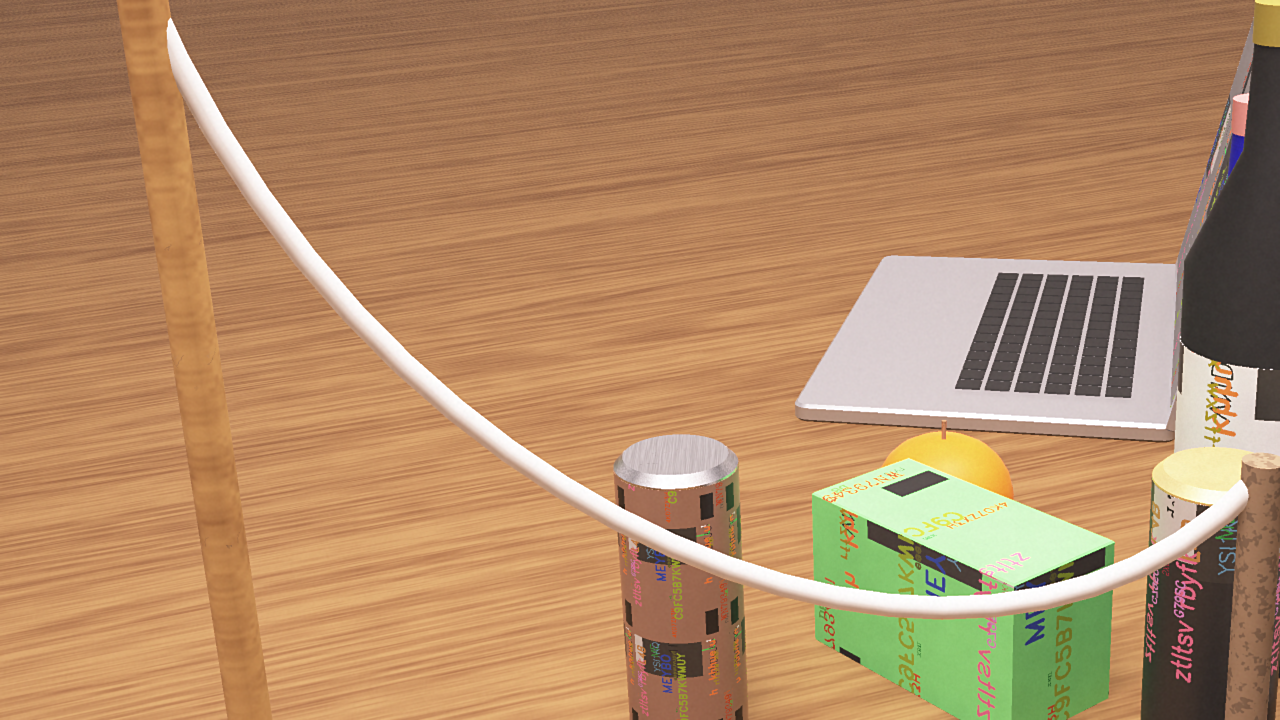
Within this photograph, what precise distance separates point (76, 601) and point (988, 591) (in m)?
0.494

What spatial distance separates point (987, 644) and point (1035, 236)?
2.683ft

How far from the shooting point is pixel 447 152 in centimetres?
196.0

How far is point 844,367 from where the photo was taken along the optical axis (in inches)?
46.10

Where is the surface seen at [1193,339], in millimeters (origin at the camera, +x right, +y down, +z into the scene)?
(245, -9, 758)

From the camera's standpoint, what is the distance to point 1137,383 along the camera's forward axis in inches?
43.76

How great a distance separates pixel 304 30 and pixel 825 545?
92.98 inches

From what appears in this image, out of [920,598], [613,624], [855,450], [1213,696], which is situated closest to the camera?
[920,598]

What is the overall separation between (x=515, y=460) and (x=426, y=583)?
1.308 ft

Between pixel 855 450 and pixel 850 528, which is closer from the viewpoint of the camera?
pixel 850 528

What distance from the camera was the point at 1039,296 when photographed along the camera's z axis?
1.296m

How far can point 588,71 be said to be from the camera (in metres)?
2.422

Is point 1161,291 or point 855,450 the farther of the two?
point 1161,291

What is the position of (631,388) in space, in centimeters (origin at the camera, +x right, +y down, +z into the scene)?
(-0.6, 2.0, 119.0)

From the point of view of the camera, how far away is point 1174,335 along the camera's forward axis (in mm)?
1165

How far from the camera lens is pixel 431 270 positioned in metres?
1.500

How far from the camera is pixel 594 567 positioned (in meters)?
0.929
